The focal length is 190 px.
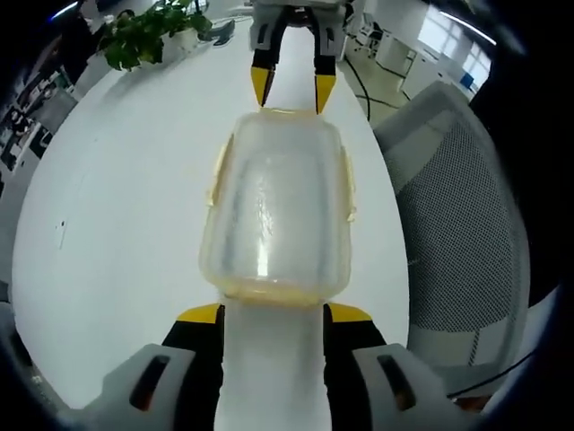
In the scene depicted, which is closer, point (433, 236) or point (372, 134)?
point (433, 236)

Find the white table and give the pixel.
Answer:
(116, 225)

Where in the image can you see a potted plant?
[144,36]

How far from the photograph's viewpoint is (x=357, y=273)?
0.643ft

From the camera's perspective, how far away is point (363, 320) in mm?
81

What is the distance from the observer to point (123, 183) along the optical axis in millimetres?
216

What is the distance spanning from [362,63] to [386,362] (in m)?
3.434

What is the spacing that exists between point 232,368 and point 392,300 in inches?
7.72

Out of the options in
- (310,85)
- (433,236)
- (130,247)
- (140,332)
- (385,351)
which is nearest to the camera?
(385,351)

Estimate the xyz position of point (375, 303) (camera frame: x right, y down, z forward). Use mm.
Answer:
(106, 100, 183)

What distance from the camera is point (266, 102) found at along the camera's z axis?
0.297 metres

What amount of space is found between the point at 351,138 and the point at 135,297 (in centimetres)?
38.2

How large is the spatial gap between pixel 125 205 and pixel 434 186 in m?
0.453

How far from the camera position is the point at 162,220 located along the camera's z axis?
201 mm

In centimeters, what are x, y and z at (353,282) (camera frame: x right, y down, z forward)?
(7.9, 7.3, 19.2)

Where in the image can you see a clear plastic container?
[278, 206]

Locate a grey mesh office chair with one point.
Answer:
(457, 206)

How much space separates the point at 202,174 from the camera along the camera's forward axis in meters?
0.229

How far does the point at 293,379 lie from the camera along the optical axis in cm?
14.5

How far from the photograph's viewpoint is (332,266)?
18.9 cm

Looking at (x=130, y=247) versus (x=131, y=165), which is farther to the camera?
(x=131, y=165)
